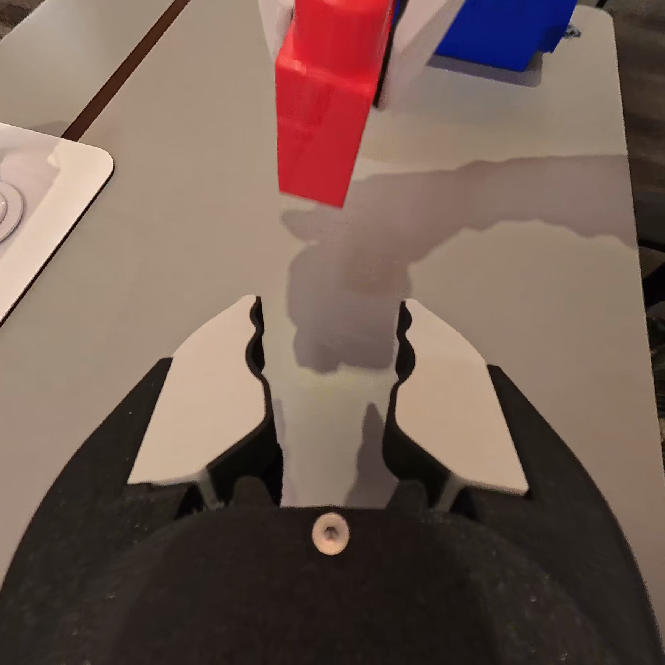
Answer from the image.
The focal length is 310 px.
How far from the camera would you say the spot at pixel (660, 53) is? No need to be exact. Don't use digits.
one hundred fifty-nine centimetres
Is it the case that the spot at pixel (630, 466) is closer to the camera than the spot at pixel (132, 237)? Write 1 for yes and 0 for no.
1
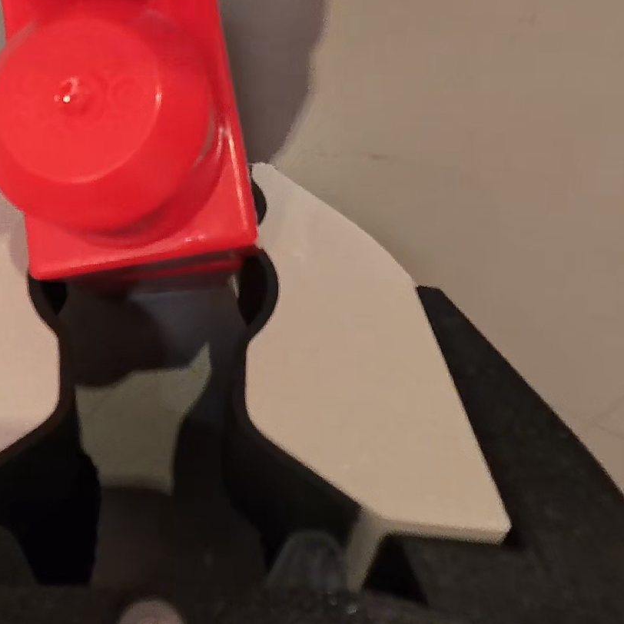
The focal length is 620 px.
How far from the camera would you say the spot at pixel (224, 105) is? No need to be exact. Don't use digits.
eight centimetres
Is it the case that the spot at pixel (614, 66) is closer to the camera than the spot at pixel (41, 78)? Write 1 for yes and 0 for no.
0
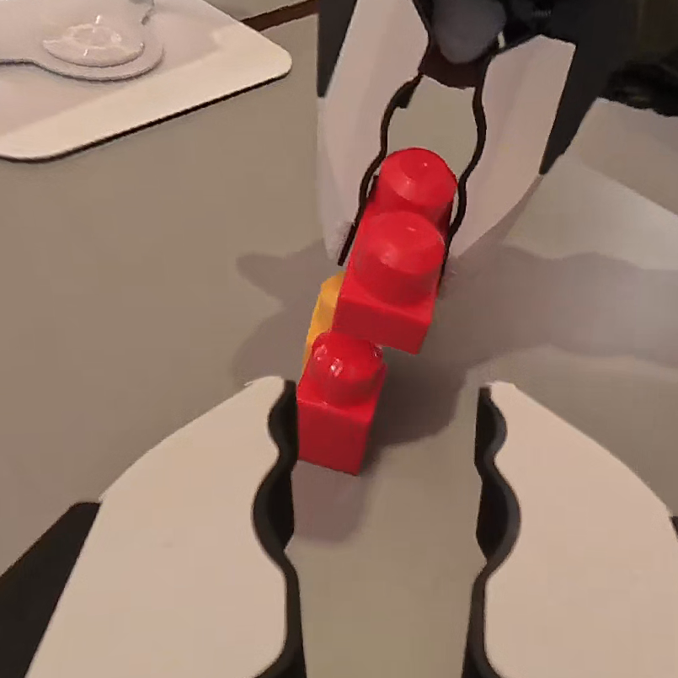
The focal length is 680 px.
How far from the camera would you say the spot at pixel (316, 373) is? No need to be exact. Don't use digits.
twenty-five centimetres
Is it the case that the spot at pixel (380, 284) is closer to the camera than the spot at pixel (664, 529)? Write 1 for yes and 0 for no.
0
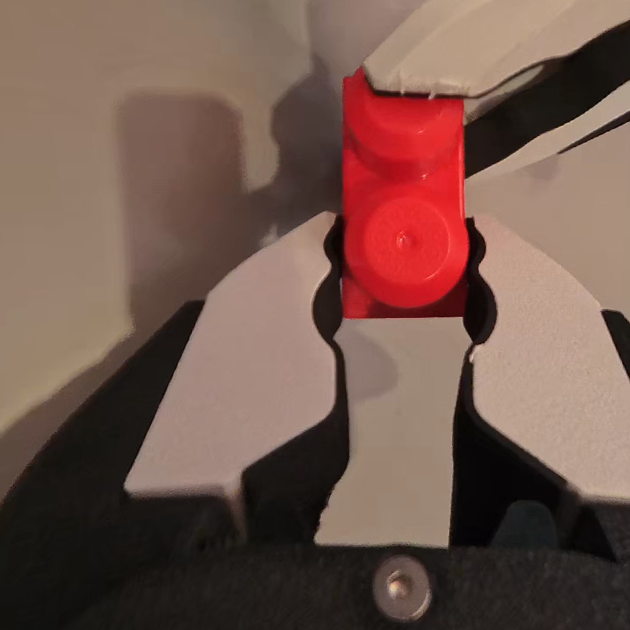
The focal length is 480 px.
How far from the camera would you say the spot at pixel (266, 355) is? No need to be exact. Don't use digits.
nine centimetres
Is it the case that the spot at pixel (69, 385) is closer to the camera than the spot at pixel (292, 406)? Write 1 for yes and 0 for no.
0
